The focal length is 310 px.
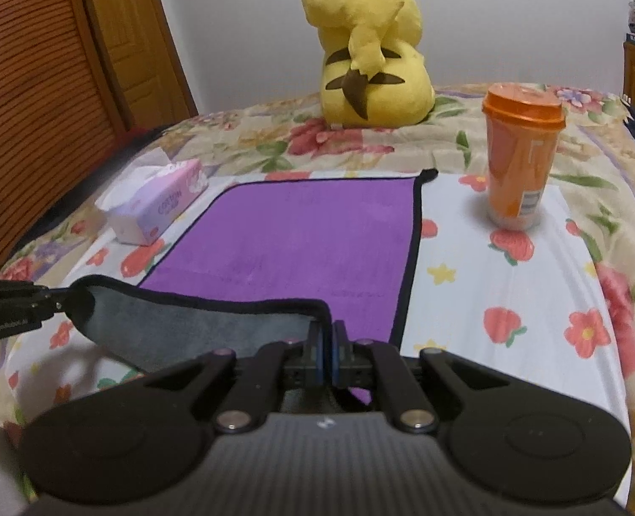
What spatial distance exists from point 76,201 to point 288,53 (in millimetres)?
1316

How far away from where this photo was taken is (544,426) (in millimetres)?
44

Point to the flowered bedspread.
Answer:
[618,315]

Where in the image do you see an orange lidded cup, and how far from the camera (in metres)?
[520,155], 0.217 metres

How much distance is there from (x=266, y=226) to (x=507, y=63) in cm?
149.9

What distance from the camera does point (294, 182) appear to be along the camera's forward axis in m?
0.425

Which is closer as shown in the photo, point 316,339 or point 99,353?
point 316,339

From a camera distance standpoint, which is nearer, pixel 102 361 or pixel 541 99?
pixel 541 99

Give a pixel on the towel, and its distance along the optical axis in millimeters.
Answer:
[308,230], 334 millimeters

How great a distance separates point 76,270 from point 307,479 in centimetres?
53.0

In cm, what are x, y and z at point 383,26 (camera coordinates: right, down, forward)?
(11.1, -40.3, 42.7)

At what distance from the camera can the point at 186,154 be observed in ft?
2.332

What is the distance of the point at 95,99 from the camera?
2.274 ft

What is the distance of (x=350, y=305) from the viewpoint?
0.812 ft

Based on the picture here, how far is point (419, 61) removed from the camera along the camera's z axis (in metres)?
0.534

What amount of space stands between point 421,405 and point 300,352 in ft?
0.161

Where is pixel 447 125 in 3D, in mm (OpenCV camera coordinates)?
(245, -252, 518)

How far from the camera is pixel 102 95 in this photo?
2.325 feet

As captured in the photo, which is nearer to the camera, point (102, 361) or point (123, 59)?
point (102, 361)

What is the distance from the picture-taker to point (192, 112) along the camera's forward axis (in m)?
1.732
